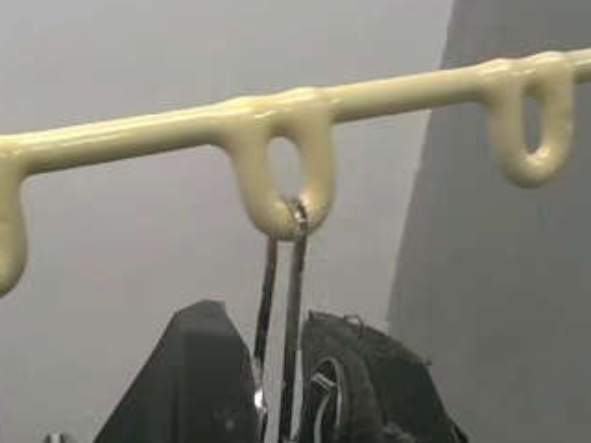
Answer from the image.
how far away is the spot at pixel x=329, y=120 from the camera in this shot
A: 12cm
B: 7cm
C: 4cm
A

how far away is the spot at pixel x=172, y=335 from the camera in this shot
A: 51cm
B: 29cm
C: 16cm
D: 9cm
D

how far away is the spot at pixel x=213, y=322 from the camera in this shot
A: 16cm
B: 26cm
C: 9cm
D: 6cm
C

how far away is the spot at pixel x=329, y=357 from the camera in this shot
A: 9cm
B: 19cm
A

